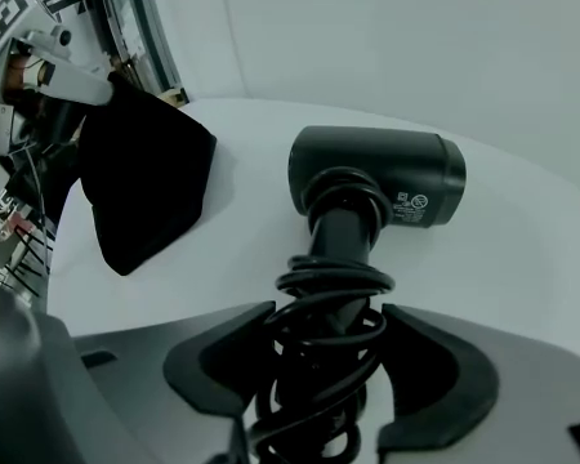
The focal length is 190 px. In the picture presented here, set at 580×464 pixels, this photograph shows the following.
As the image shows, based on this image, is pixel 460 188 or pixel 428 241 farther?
pixel 428 241

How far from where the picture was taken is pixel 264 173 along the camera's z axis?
0.243 metres

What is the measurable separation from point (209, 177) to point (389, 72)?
410mm

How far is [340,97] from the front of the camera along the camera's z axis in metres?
0.408

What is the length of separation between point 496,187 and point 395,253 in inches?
6.49

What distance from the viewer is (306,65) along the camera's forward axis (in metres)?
0.390

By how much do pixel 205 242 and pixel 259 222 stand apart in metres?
0.058

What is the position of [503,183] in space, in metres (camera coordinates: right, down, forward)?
(0.249, -0.053, 0.141)

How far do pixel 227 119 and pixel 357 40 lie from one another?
342 mm

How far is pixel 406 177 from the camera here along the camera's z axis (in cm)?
11.2

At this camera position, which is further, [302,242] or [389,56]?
[389,56]

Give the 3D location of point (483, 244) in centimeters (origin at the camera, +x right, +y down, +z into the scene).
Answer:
(16.3, 1.5, 11.6)

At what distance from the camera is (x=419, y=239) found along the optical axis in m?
0.139

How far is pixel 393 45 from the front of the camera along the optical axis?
249 mm

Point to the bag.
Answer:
[139,178]

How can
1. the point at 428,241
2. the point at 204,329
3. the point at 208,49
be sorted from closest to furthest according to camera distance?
the point at 204,329, the point at 428,241, the point at 208,49

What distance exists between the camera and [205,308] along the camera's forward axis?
0.502ft

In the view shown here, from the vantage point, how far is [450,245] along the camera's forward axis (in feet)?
0.417
